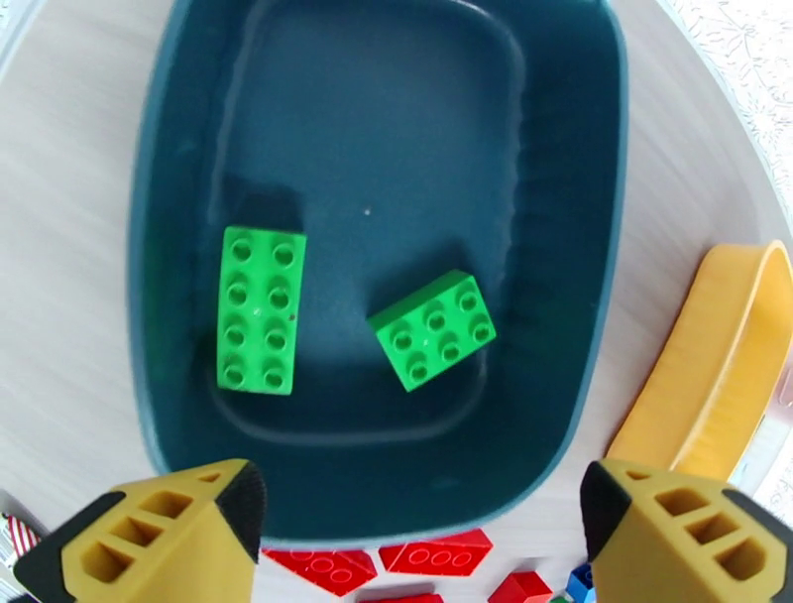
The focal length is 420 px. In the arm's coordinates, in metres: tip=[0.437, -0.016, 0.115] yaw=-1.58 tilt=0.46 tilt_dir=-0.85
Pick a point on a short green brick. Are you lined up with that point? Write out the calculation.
Short green brick: at (434, 329)
Where the gripper would land: (333, 363)
Gap right in the image ≈ 0.039 m
Gap up in the image ≈ 0.018 m
Image right, in the arm's axes = (cos(yaw), sin(yaw)) = (cos(-1.58), sin(-1.58)) = (-0.009, -1.000)
Image up, in the arm's axes = (-sin(yaw), cos(yaw)) = (1.000, -0.009)
Move = gap right × image right + gap up × image up = 0.039 × (-0.009, -1.000) + 0.018 × (1.000, -0.009) = (0.018, -0.039) m
Target = tip + move = (0.437, -0.016) + (0.018, -0.039) = (0.455, -0.055) m
Distance to move = √(0.018² + (-0.039)²) = 0.043 m
Lined up (within 0.02 m)? 0.043 ≥ 0.02, so no
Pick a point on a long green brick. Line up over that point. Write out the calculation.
Long green brick: at (261, 309)
Where the gripper would land: (333, 363)
Gap right in the image ≈ -0.030 m
Gap up in the image ≈ 0.032 m
Image right, in the arm's axes = (cos(yaw), sin(yaw)) = (cos(-1.58), sin(-1.58)) = (-0.009, -1.000)
Image up, in the arm's axes = (-sin(yaw), cos(yaw)) = (1.000, -0.009)
Move = gap right × image right + gap up × image up = -0.030 × (-0.009, -1.000) + 0.032 × (1.000, -0.009) = (0.032, 0.030) m
Target = tip + move = (0.437, -0.016) + (0.032, 0.030) = (0.469, 0.014) m
Distance to move = √(0.032² + 0.030²) = 0.044 m
Lined up before moving (within 0.02 m)? 0.044 ≥ 0.02, so no
